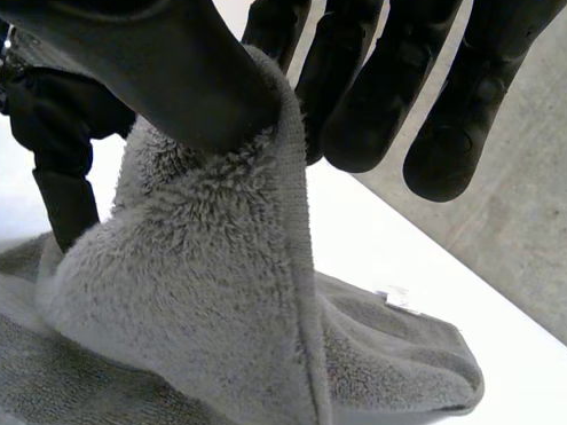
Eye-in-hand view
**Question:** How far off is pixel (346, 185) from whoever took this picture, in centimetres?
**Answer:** 83.6

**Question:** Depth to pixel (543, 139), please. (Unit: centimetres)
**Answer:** 65.6

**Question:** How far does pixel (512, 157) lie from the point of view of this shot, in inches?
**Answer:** 27.1

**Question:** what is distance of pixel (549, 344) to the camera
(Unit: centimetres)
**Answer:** 63.7

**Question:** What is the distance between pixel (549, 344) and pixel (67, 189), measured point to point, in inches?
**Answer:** 26.2

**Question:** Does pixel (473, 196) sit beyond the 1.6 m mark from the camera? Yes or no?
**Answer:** no

